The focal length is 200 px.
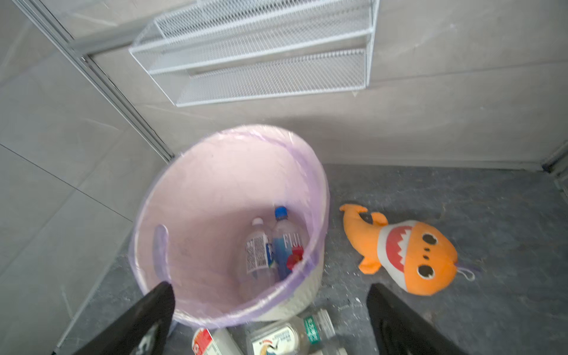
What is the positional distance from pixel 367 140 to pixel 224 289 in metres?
0.50

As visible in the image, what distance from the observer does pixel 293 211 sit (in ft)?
1.58

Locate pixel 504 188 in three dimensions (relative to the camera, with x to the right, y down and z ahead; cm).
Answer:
(53.5, 2.3, 45.6)

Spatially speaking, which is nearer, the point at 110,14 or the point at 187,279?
the point at 187,279

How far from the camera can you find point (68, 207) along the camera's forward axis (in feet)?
1.92

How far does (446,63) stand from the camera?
0.38 m

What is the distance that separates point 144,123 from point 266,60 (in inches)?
22.09

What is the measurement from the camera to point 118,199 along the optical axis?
2.336ft

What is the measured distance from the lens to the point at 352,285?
42.7cm

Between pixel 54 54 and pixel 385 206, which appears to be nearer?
pixel 385 206

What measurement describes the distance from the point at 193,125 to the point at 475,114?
768 mm

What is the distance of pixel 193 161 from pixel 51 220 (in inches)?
20.92

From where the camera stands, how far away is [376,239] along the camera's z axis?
1.307 feet

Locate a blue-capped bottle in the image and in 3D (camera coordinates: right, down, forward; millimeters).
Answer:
(284,243), at (31, 145, 469)

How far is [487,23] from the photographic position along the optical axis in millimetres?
323

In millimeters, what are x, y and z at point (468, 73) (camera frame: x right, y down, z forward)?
(376, -186, 379)

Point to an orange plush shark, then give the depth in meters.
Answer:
(408,255), 0.350 meters

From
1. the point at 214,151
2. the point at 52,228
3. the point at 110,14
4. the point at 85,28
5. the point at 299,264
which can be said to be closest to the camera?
the point at 299,264

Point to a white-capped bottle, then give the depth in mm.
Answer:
(258, 251), 449 mm

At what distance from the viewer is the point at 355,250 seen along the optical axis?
0.46 m
